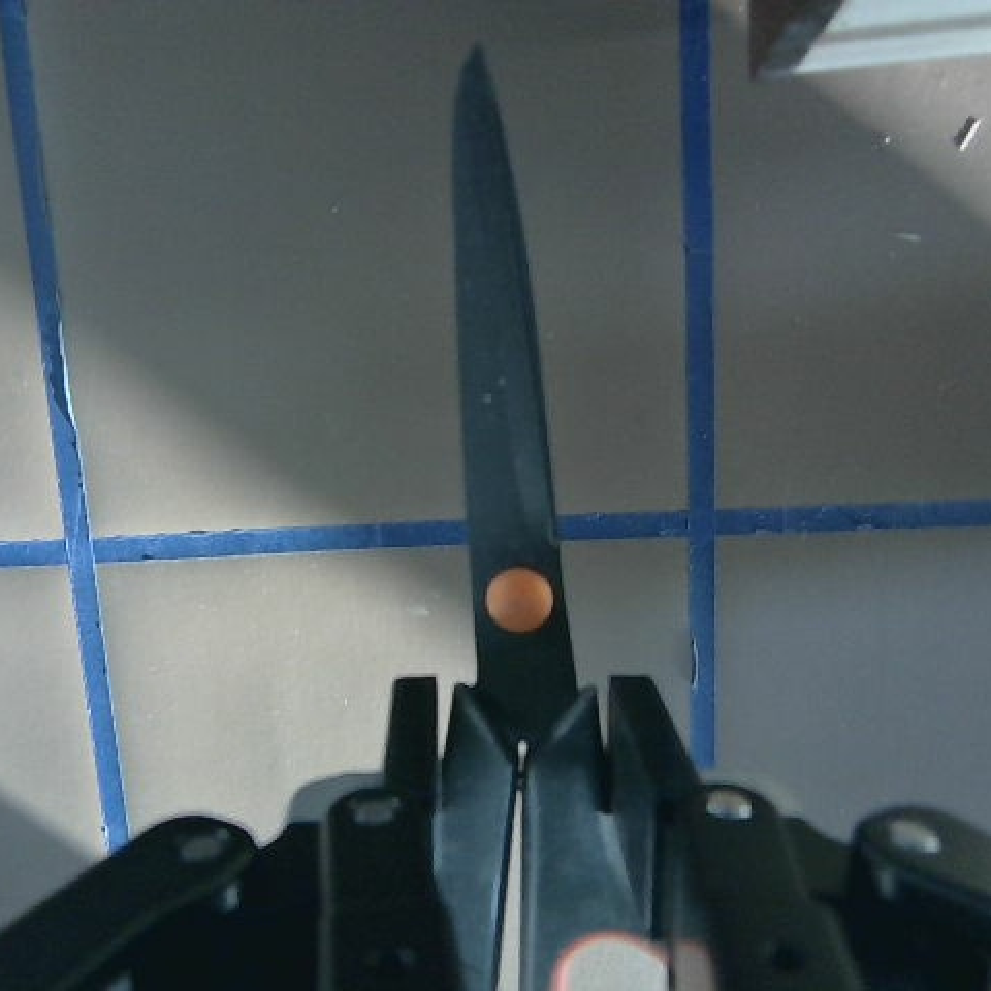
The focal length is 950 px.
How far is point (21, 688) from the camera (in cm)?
37.3
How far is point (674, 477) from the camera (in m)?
0.34
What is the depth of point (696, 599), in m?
0.35
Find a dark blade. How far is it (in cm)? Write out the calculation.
Pixel: (527, 669)
Edges: (460, 87), (532, 738)
Apparent size = √((532 − 460)² + (738 − 87)²) = 655 px
Actual size ≈ 10.2 cm
Distance = focal length × actual size / apparent size = 950 × 10.2 / 655 = 14.8 cm
